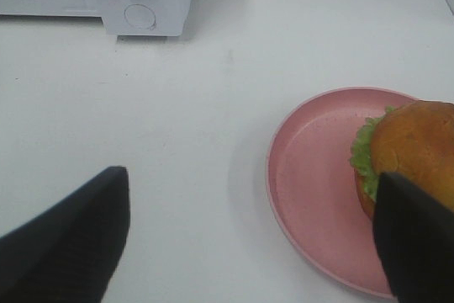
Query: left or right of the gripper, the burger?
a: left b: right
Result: b: right
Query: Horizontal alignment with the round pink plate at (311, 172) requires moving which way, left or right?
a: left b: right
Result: b: right
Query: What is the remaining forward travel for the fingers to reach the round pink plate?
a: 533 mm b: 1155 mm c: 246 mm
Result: c: 246 mm
